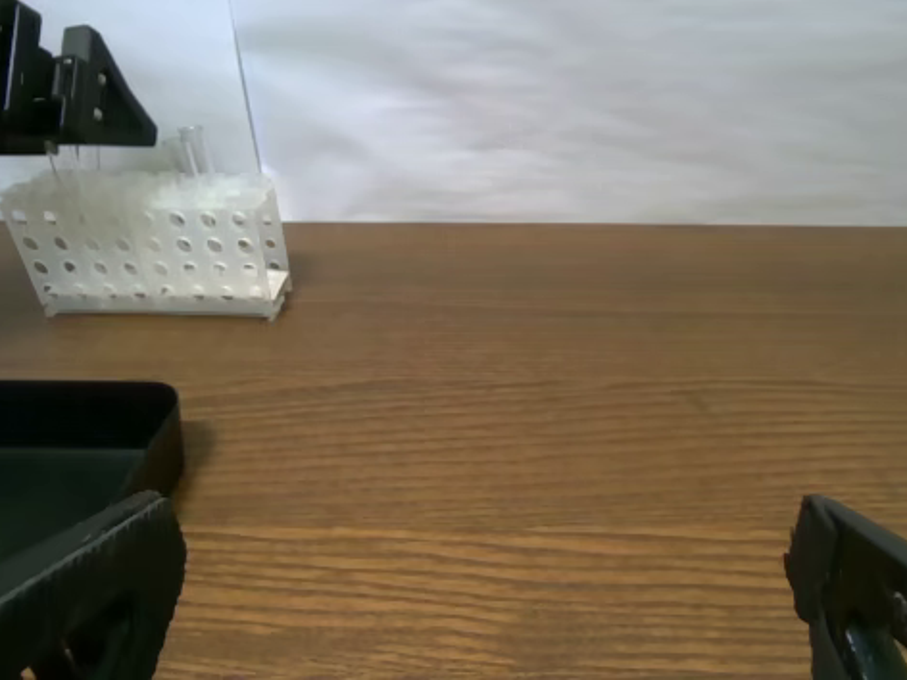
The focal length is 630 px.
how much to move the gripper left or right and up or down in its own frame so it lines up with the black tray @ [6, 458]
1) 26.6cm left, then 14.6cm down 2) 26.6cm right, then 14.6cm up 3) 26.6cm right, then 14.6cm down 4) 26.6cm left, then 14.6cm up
1
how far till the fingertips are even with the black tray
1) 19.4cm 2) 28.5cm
1
